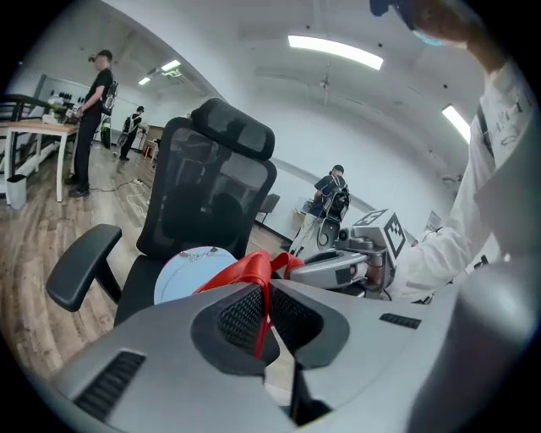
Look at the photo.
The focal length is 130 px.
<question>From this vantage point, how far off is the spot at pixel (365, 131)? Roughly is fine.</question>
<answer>It's roughly 192cm from the lens.</answer>
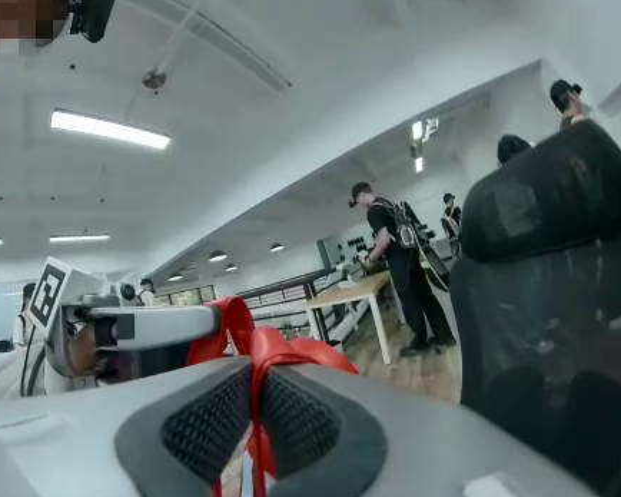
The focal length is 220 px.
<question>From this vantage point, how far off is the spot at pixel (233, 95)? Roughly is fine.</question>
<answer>It's roughly 240cm from the lens.</answer>
